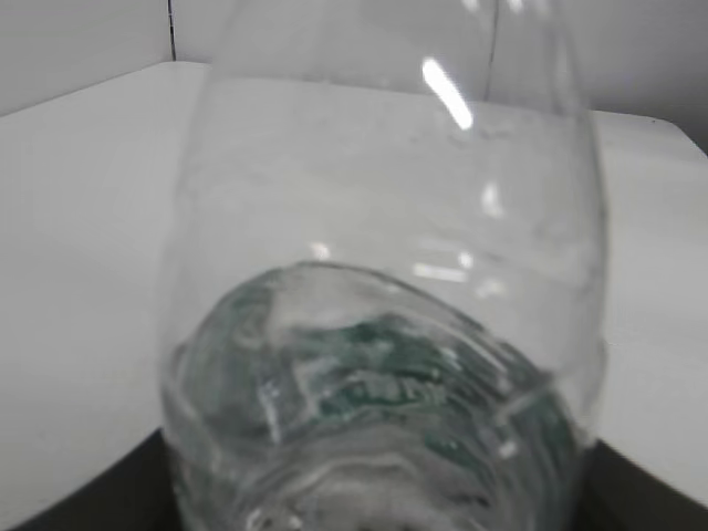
The depth of the surface at [29, 280] is 26.6 cm.
The distance separating the surface at [22, 212] and the surface at [497, 90] is roughly 44.5 cm.
The distance from the camera to the surface at [497, 90] is 56.8 cm.
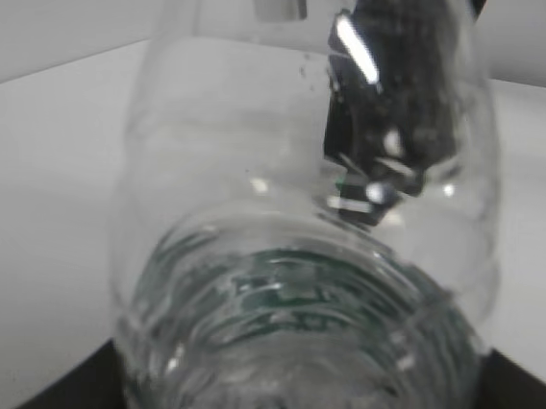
The depth of the surface at [2, 235] is 24.9 cm.
The distance separating the surface at [503, 42] and the surface at [301, 197] is roughly 42.0 cm.
The distance from the camera to the surface at [503, 42] is 57.0 cm.
